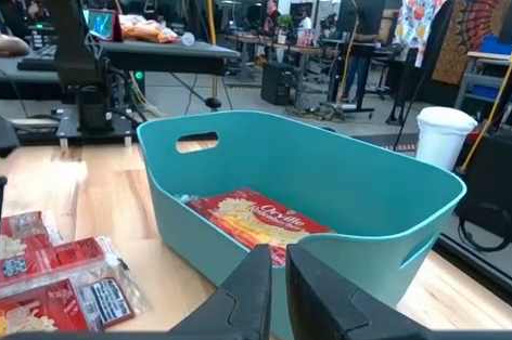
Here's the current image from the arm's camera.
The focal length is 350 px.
Centring the teal basket located at (382, 196) horizontally in the photo means moving it to the left.
From the popcorn bag located at (244, 212), the jaws are off to the right as seen in the photo.
